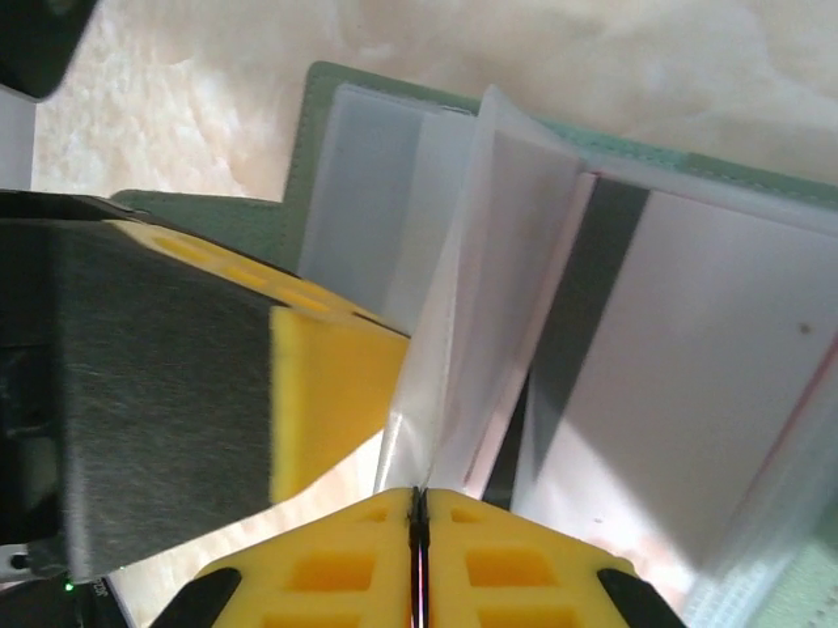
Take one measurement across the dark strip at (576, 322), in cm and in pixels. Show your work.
Real size ~ 1.2 cm
Edges: (549, 313), (596, 330)
Size in the image = sqrt((596 - 549)**2 + (330 - 313)**2) = 50 px
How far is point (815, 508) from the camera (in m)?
0.10
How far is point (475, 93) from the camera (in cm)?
13.8
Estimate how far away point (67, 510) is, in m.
0.08
